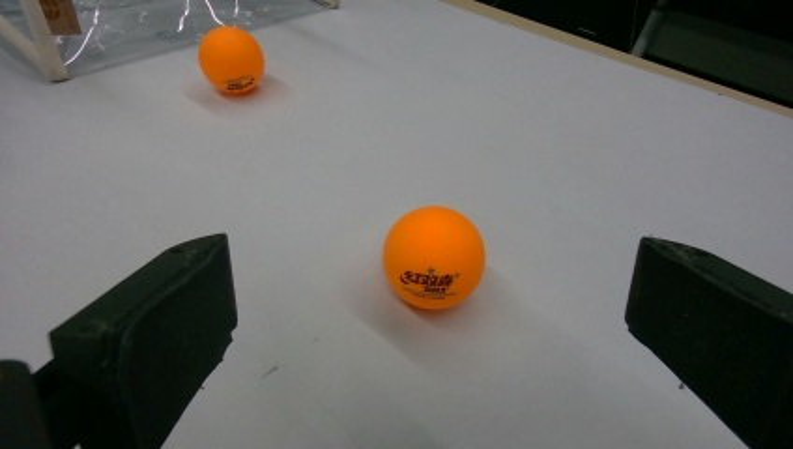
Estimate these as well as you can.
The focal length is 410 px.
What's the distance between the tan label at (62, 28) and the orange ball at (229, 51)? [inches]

4.6 in.

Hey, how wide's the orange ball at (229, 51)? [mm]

39 mm.

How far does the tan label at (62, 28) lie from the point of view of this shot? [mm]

262 mm.

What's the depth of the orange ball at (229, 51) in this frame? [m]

0.246 m.

